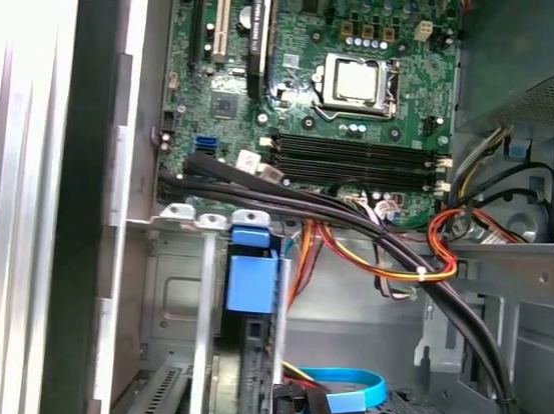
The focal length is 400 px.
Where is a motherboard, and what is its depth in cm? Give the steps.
Pixel: (309, 94)
Opposite edges: (166, 88), (451, 115)
Size in the image = √((451 − 166)² + (115 − 88)²) = 286 px
Physical size ≈ 24.4 cm
Depth = focal length × physical size / size in the image = 400 × 24.4 / 286 = 34.1 cm
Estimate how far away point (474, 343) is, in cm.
23.6
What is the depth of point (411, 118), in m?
0.34
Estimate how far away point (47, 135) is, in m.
0.33
